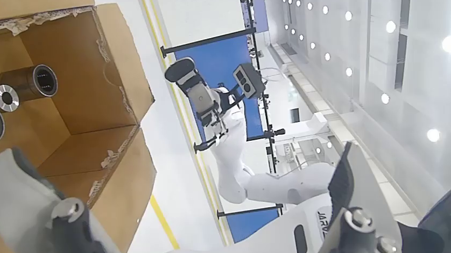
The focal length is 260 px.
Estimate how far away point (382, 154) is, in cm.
601.6
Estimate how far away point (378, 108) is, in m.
6.127
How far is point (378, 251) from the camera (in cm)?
8.2
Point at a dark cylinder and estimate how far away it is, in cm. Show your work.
Pixel: (34, 82)
Edges: (23, 68), (30, 100)
Apparent size = sqrt((30 - 23)^2 + (100 - 68)^2) = 33 px
Actual size ≈ 4.7 cm
Distance = focal length * actual size / apparent size = 260 * 4.7 / 33 = 37.0 cm
